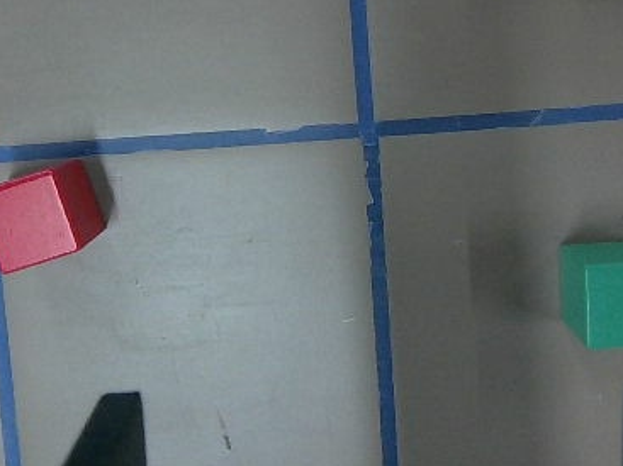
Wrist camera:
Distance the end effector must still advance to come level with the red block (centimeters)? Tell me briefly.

27.7 centimeters from the fingertips.

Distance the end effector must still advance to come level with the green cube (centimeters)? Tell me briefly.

27.4 centimeters from the fingertips.

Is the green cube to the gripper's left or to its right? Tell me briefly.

Right for the green cube.

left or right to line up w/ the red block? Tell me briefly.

Left, as far as I can tell.

